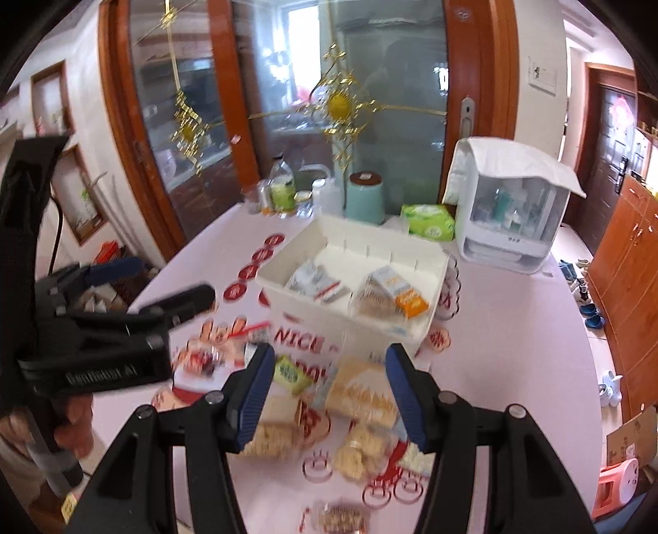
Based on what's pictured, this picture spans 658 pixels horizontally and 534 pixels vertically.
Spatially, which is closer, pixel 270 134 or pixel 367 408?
pixel 367 408

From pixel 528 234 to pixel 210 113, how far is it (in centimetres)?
107.3

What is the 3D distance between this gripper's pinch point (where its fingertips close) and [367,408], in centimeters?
24.2

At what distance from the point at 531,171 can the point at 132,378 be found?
0.611m

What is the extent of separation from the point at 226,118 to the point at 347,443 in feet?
3.000

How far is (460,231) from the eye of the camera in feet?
1.746

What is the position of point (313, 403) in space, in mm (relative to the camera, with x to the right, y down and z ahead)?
(-25, 186, 355)

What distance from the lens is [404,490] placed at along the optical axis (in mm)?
242

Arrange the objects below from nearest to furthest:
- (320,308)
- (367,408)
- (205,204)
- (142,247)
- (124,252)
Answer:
(367,408) → (320,308) → (205,204) → (124,252) → (142,247)

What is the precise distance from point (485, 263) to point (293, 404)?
536 millimetres

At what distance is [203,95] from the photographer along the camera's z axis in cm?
65.5

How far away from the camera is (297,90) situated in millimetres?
562

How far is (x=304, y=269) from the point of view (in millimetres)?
507

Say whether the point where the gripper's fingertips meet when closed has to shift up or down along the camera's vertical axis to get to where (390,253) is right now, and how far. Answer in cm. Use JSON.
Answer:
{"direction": "up", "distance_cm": 10.1}

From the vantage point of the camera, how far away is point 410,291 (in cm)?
42.3

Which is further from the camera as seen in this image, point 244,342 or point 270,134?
point 270,134

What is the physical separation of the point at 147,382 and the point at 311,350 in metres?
0.359

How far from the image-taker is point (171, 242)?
4.161ft

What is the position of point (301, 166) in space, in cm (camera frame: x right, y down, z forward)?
(-9.0, -37.1, 74.0)

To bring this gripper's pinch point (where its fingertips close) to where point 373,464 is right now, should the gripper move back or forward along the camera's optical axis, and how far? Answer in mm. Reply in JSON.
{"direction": "forward", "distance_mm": 131}

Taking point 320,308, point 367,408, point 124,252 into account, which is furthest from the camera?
point 124,252

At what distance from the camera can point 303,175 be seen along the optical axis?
2.484ft

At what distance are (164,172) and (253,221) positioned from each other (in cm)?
71.0

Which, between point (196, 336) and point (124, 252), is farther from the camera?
point (124, 252)

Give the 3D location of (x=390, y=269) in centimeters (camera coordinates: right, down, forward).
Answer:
(11.4, -2.5, 46.1)

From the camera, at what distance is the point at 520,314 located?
16.75 inches

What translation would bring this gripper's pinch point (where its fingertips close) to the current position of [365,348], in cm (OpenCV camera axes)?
(5.5, 6.9, 25.7)
